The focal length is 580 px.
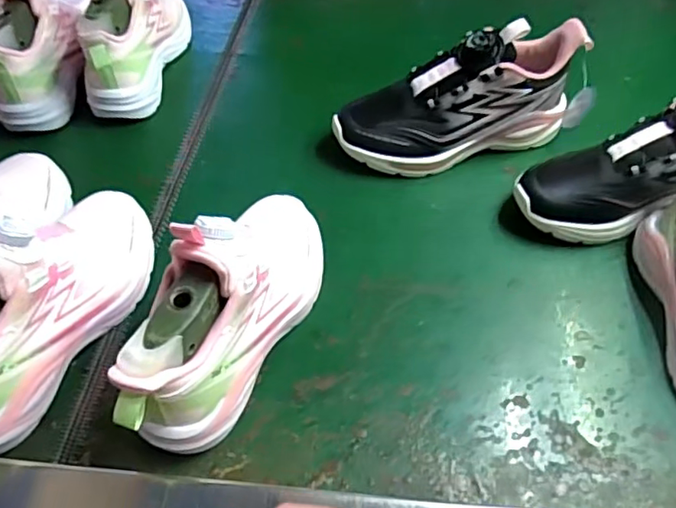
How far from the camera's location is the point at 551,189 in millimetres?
509

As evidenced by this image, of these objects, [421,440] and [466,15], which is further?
[466,15]

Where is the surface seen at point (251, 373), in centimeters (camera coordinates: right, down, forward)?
(-6.2, 8.6, 41.6)

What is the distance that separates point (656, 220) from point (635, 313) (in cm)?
8.1

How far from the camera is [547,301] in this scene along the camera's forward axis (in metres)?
0.491

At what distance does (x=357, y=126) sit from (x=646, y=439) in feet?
1.162

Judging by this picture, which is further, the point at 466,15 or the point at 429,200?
the point at 466,15

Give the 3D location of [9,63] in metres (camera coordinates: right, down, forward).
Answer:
(-0.310, -0.179, 0.549)

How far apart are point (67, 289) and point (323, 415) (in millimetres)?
207

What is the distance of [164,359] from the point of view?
13.49 inches

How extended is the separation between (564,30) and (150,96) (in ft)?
1.381

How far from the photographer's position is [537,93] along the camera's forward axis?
21.64 inches

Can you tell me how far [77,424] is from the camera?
1.359 feet

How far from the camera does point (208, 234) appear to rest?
37.1 centimetres

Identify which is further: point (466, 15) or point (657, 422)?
point (466, 15)

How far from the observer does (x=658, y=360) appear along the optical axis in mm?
455

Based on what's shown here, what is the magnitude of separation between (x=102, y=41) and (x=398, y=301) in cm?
36.4

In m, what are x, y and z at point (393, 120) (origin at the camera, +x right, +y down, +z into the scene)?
(0.053, -0.127, 0.553)

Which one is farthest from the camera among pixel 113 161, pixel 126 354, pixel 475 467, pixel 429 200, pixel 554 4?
pixel 554 4

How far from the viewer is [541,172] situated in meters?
0.516

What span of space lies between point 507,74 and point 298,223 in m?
0.234

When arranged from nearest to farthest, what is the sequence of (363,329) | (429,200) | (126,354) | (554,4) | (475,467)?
(126,354) < (475,467) < (363,329) < (429,200) < (554,4)

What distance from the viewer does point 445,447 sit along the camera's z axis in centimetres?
41.3
